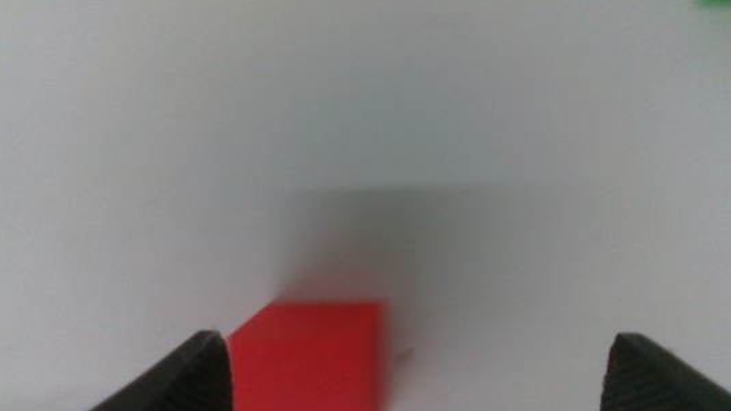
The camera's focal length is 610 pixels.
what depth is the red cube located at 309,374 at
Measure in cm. Approximately 19.2 centimetres.
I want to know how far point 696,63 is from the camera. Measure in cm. The camera is 22.7 centimetres from point 696,63.
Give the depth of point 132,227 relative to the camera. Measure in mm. Point 132,227 sits about 265 millimetres away.
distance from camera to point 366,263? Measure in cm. It's roughly 25.1 centimetres from the lens.
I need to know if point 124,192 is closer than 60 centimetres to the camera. Yes.
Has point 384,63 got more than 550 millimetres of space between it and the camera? No.
